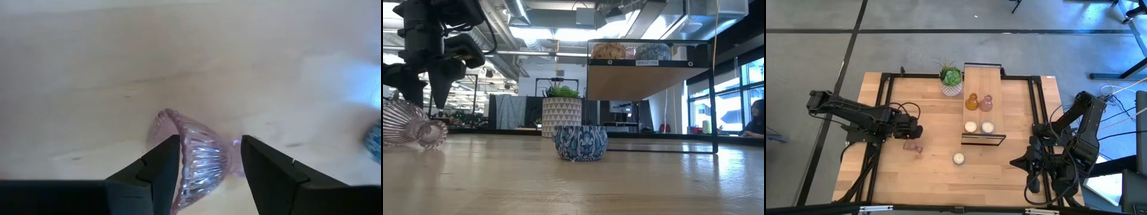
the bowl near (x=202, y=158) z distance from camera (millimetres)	158
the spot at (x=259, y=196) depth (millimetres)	83
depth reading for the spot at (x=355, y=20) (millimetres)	160
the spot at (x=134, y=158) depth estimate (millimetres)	164
